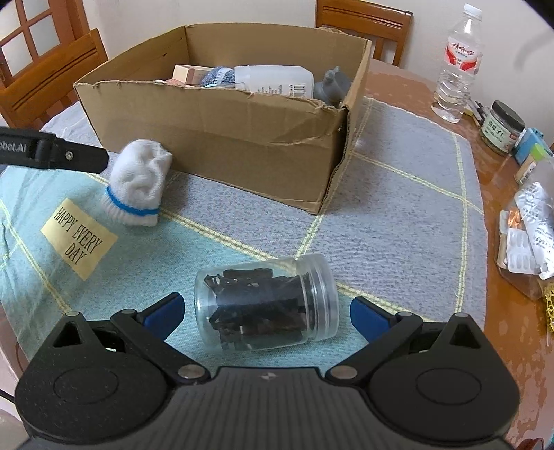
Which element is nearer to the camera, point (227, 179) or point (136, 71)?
point (227, 179)

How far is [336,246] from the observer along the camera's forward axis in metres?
0.198

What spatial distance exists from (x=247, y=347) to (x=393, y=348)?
82mm

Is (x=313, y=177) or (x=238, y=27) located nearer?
(x=313, y=177)

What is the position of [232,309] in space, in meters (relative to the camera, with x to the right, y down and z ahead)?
(-0.017, 0.034, 0.119)

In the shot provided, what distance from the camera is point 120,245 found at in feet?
0.658

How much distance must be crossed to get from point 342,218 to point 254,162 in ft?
0.287

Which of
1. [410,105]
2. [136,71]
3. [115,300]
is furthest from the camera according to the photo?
[410,105]

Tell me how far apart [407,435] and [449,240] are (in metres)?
0.223

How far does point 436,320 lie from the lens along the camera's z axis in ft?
0.531

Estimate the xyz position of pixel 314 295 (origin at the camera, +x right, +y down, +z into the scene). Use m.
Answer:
(0.023, 0.028, 0.123)

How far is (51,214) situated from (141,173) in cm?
15.9

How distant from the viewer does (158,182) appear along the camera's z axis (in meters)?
0.196

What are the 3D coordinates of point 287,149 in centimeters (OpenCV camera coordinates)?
(1.3, -5.8, 16.3)

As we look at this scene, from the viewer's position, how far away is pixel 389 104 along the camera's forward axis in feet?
1.083

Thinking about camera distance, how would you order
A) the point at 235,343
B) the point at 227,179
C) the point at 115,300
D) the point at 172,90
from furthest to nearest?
the point at 227,179 → the point at 115,300 → the point at 172,90 → the point at 235,343

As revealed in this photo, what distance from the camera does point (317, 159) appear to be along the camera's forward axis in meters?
0.163

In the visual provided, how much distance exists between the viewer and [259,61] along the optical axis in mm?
310

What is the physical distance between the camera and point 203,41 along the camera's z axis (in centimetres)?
30.4

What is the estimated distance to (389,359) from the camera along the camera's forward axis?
6.3cm

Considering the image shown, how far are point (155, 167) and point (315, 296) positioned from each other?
0.163 m

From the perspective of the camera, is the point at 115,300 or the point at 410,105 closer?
the point at 115,300

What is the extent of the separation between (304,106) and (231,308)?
11.6 centimetres
